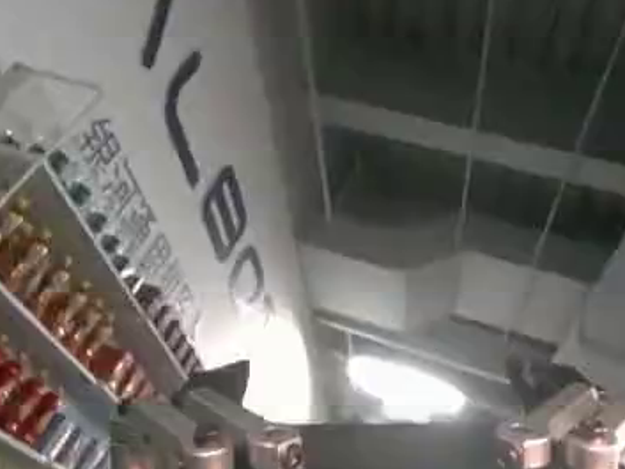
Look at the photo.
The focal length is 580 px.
how far apart the surface at (270, 234) and the surface at (84, 430)
Answer in feet. No need to be exact. Answer in JSON.
Answer: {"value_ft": 6}
Tell me how far into the scene the surface at (232, 213) sits, measured from the camera. Answer in feet. No need to be exact. Answer in JSON.
Answer: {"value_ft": 12}
Would the surface at (7, 91) be farther from the viewpoint than the surface at (270, 234)? Answer in JSON.
Answer: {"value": false}
